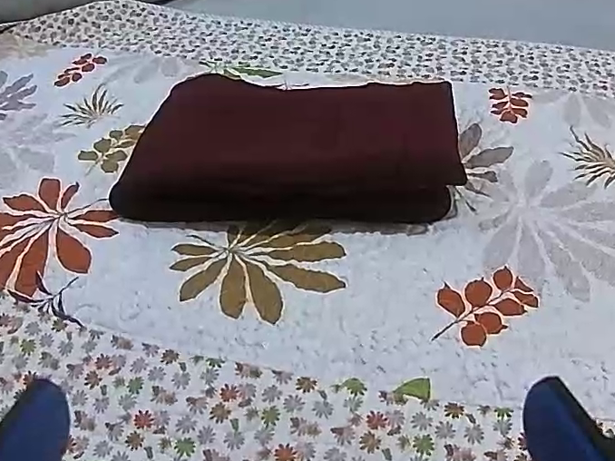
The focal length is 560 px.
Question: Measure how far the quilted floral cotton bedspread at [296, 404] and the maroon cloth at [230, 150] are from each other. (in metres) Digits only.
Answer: 0.264

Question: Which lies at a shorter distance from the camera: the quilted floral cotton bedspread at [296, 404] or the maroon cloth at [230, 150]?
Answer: quilted floral cotton bedspread

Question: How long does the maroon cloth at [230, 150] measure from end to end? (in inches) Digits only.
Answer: 12.5

